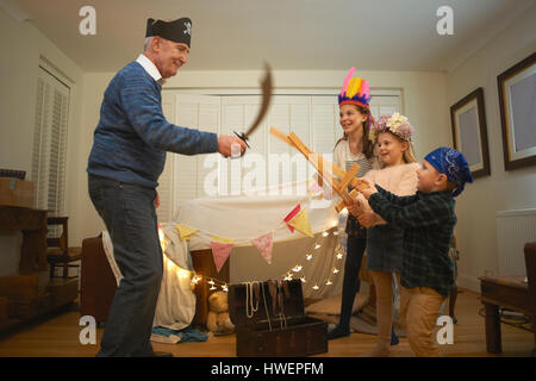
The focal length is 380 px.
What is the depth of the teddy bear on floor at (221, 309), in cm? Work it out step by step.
Opposite edges: (213, 291), (222, 334)
True span ≈ 29.6 cm
Apparent span = √((222 - 213)² + (334 - 291)²) = 44 px
Depth = focal length × true span / apparent span = 380 × 29.6 / 44 = 255.6 cm
